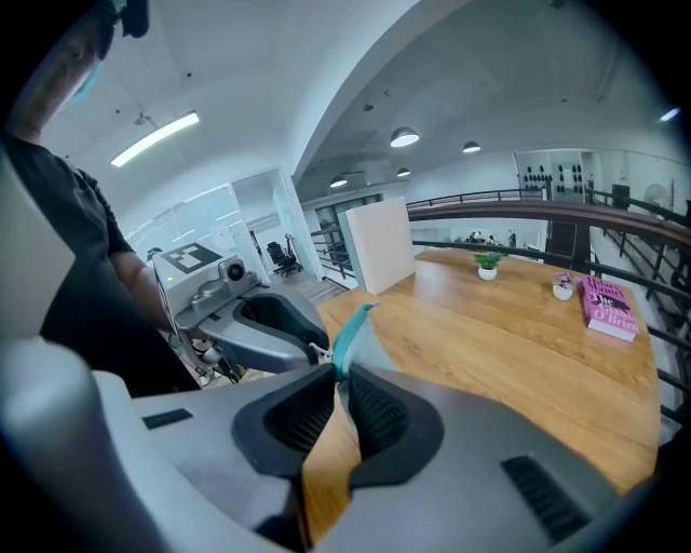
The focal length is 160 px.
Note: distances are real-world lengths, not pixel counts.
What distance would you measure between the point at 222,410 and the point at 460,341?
412 mm

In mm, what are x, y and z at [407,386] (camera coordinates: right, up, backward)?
(31, -50, -70)

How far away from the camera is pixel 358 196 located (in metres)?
5.378

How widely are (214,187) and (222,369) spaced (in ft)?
10.462

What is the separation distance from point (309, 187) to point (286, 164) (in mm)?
2123

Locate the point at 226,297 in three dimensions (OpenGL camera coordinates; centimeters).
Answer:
(-11.8, -1.4, -14.1)

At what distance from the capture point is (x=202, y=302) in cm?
12.0

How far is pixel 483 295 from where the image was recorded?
40.5 cm

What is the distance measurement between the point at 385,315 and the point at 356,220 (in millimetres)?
310

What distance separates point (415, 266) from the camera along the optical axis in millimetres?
672

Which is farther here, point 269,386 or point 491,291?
point 491,291

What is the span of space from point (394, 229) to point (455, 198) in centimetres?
594.1

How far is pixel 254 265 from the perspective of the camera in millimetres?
2624

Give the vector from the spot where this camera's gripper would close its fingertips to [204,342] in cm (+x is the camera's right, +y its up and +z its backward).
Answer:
(-12.7, -0.3, -1.6)

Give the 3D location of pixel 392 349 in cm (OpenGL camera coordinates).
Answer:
(11.1, -15.4, -36.0)

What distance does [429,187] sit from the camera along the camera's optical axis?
5.054 meters

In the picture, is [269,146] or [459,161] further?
[459,161]

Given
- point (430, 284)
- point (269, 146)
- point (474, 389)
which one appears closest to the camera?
point (474, 389)

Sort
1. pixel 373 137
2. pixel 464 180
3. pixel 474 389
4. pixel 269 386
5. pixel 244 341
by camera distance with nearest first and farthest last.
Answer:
1. pixel 269 386
2. pixel 244 341
3. pixel 474 389
4. pixel 373 137
5. pixel 464 180

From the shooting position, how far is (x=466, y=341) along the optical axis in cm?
30.1

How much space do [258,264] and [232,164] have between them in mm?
1775

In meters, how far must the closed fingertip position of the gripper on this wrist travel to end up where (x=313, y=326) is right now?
0.032

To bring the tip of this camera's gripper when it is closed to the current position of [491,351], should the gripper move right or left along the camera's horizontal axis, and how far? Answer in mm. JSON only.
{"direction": "right", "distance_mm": 308}

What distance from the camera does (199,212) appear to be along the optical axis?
200.0cm

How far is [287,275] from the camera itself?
4.402 meters

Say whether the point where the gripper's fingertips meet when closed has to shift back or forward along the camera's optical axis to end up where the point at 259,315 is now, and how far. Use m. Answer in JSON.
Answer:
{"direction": "forward", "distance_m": 0.050}
